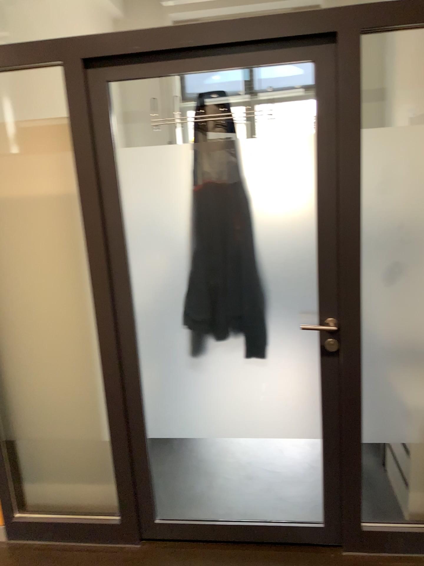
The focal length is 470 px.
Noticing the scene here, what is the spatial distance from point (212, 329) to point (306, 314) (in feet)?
1.30

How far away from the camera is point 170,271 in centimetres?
188

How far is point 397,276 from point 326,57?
821 mm

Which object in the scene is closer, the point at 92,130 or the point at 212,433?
the point at 92,130

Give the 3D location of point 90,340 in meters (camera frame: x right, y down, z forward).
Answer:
(-0.52, 0.27, 2.00)

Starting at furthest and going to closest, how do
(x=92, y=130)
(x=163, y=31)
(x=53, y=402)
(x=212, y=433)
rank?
1. (x=53, y=402)
2. (x=212, y=433)
3. (x=92, y=130)
4. (x=163, y=31)

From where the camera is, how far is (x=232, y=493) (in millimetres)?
2406

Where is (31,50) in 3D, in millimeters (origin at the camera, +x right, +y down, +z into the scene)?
(-652, -816, 1695)

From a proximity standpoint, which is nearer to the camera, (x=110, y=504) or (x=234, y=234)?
(x=234, y=234)

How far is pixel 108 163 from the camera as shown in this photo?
1.79m

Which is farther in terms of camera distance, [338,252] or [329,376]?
[329,376]

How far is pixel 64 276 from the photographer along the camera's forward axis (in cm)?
199

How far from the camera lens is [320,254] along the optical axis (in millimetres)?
1774

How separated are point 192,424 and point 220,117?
1258 mm

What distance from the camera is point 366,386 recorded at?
189cm

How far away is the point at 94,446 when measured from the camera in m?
2.19

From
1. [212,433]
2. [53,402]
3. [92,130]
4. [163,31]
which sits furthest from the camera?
[53,402]

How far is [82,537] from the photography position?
2148mm

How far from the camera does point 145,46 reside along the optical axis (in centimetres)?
166

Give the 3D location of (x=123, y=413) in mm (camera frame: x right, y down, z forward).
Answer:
(-373, 583, 2002)

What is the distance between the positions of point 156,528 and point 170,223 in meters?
1.39

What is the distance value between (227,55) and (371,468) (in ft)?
6.69

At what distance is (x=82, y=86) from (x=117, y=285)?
29.8 inches
